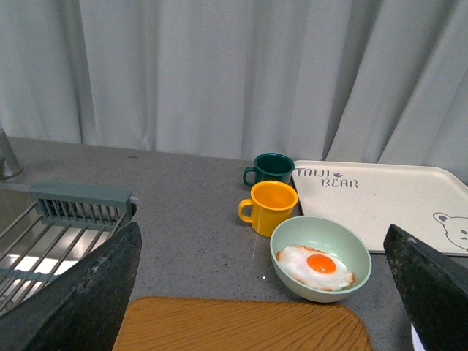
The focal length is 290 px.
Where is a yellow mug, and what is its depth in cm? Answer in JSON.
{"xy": [273, 200], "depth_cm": 50.5}
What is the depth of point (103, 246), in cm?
8.4
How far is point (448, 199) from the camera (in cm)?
59.9
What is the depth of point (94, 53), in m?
0.579
